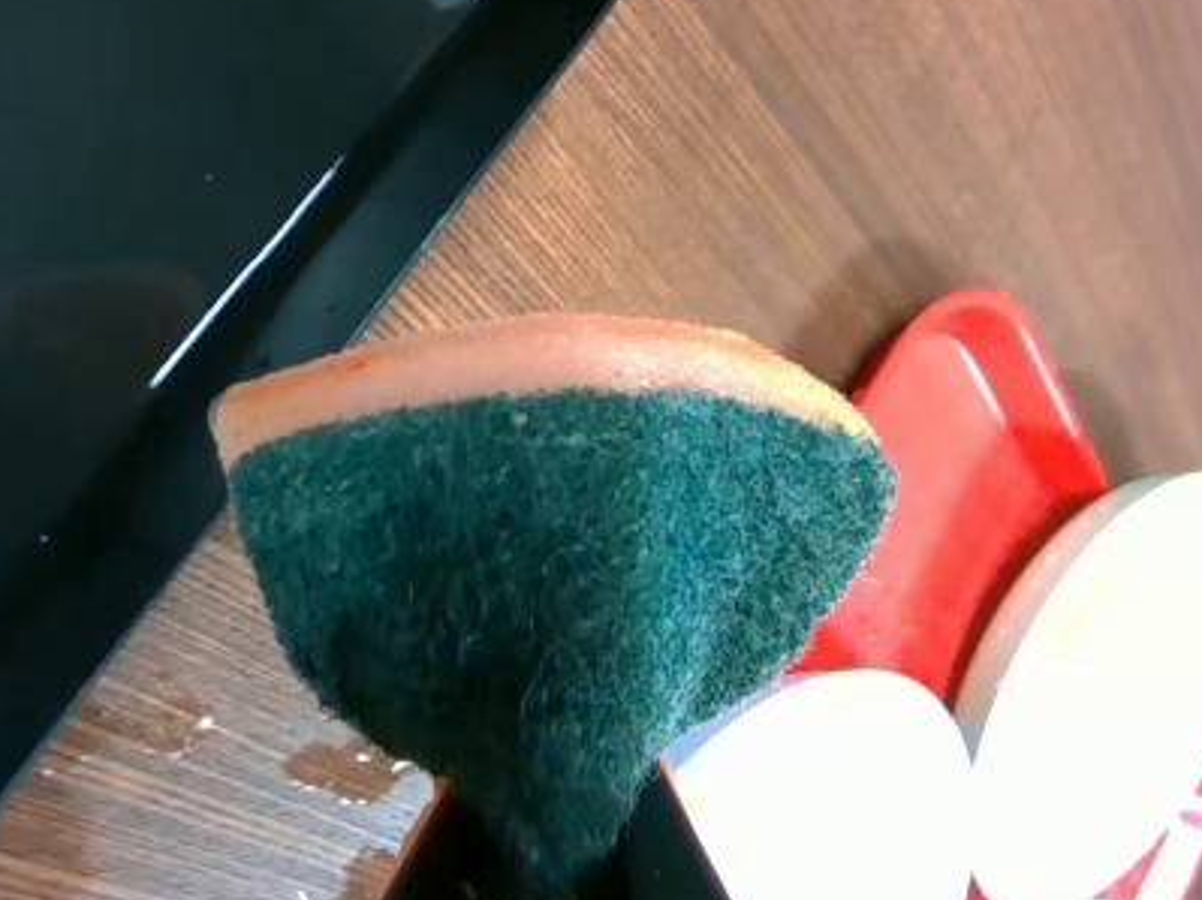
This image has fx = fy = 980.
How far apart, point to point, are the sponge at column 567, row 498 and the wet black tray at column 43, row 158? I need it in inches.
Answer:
Roughly 5.0in in a straight line.
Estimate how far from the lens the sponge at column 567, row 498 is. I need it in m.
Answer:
I'd estimate 0.074m.
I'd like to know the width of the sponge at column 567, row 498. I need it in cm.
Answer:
It measures about 4.6cm.
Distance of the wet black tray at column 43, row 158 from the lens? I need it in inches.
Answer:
It's about 6.1in away.
